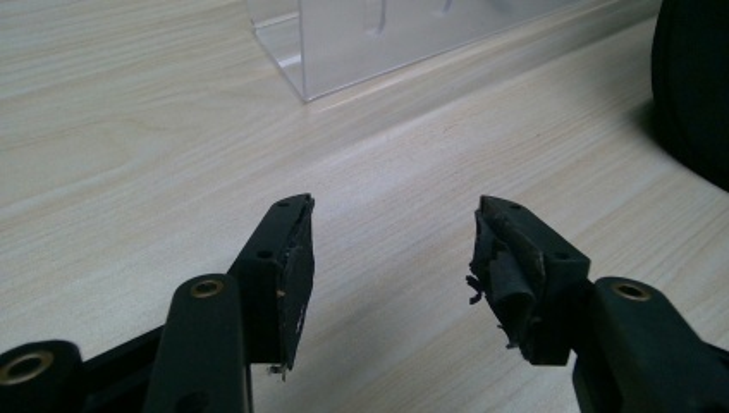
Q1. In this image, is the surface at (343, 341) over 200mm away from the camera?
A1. No.

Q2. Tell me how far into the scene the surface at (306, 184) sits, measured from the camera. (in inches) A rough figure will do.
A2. 6

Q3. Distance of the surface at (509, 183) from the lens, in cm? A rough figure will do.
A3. 18

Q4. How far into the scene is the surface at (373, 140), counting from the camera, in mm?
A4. 180

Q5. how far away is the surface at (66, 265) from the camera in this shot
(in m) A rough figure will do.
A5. 0.14

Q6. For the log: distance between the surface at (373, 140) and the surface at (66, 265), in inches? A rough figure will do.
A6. 5

